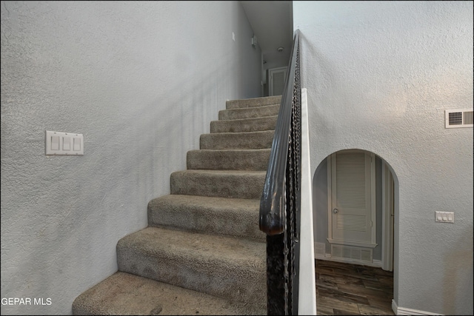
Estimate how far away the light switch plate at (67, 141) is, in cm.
86.0
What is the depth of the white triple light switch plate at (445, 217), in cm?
212.5
